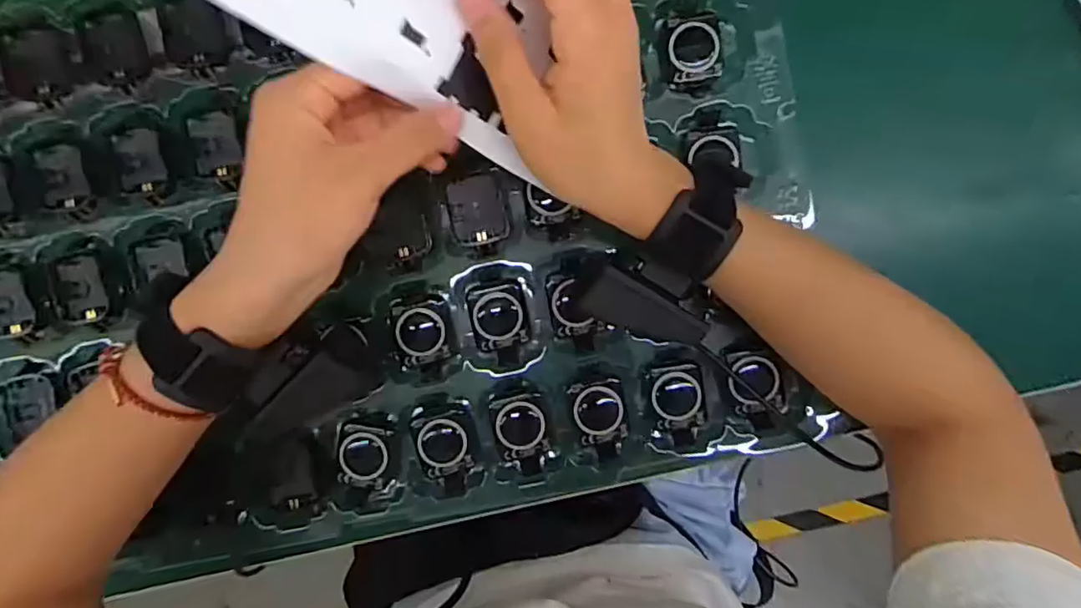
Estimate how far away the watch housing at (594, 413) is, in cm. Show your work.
Endpoints: (601, 377), (601, 460)
Physical span: about 4.8 cm
Span in pixels = 460 - 377 = 83 px
Focal length: about 580 px
Distance = focal length * physical span / span in pixels = 580 * 4.8 / 83 = 33.5 cm
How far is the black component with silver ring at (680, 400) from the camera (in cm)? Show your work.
Endpoints: (677, 365), (677, 446)
Physical span: about 4.7 cm
Span in pixels = 446 - 365 = 81 px
Distance = focal length * physical span / span in pixels = 580 * 4.7 / 81 = 33.7 cm
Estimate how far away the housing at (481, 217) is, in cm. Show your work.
Endpoints: (480, 174), (480, 251)
Physical span: about 4.4 cm
Span in pixels = 251 - 174 = 77 px
Distance = focal length * physical span / span in pixels = 580 * 4.4 / 77 = 33.1 cm
